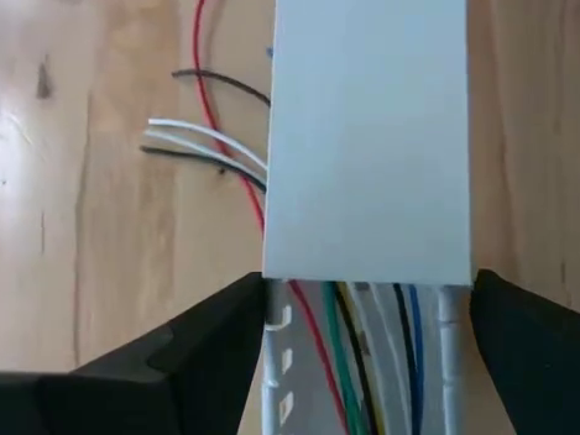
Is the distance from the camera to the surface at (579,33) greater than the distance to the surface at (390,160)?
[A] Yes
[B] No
A
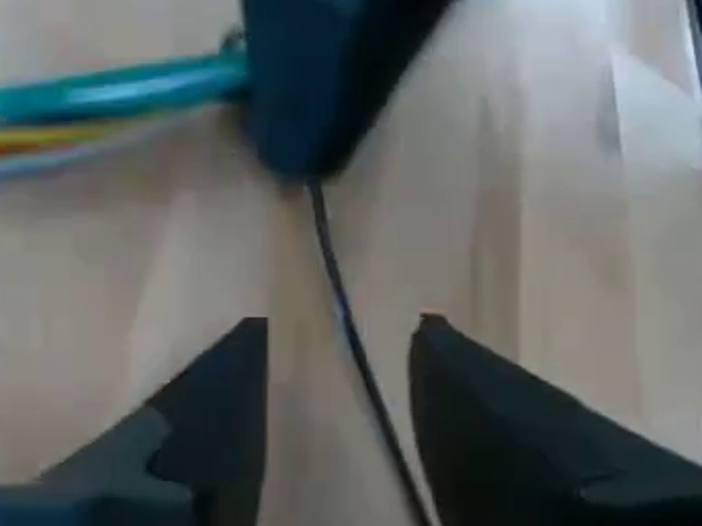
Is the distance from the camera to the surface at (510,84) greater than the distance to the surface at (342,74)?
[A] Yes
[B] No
A
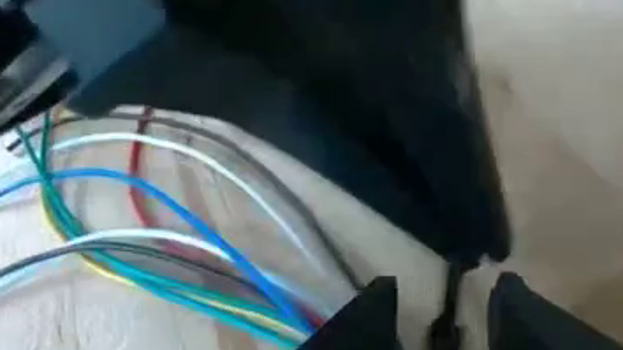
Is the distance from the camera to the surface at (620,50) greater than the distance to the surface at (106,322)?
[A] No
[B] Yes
A
